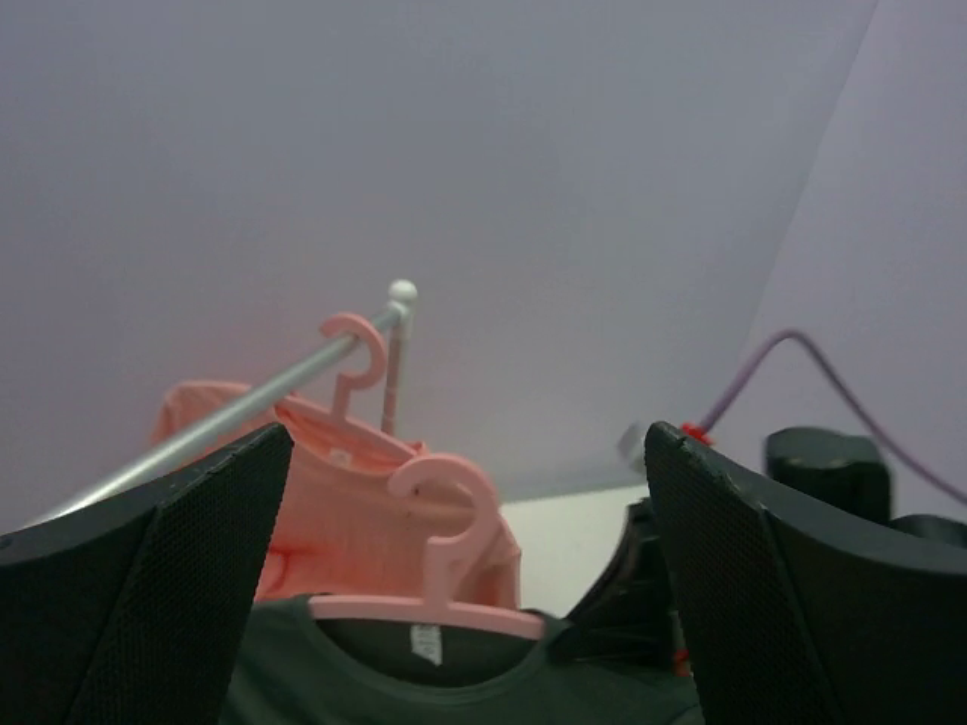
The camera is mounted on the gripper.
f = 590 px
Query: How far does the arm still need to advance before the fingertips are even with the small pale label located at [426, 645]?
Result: 4.8 cm
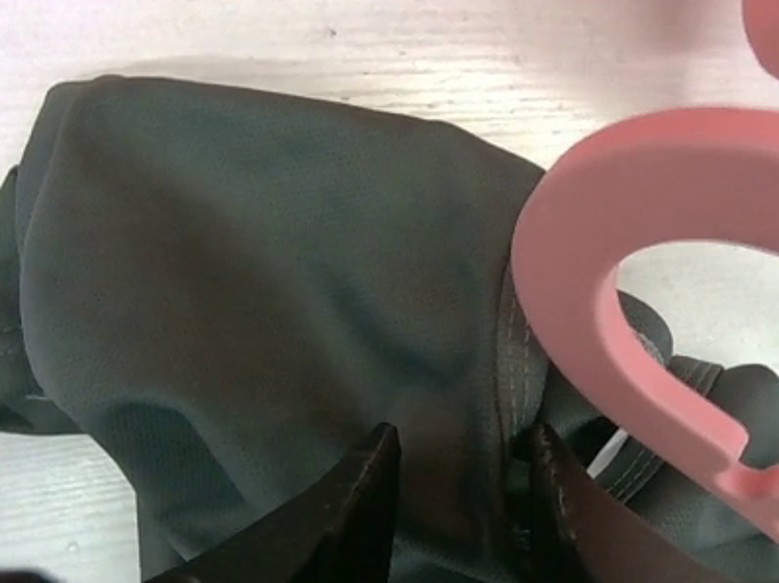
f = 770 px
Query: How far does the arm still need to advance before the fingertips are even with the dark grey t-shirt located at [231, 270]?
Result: 4.5 cm
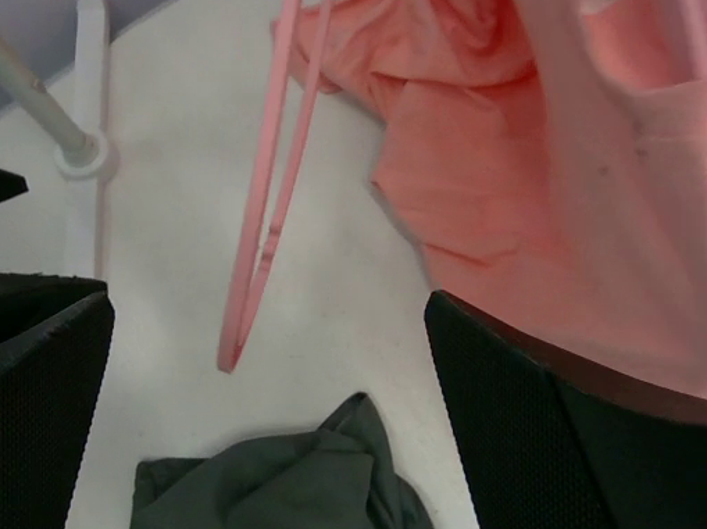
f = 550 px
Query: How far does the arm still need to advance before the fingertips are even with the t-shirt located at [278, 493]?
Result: 1.8 cm
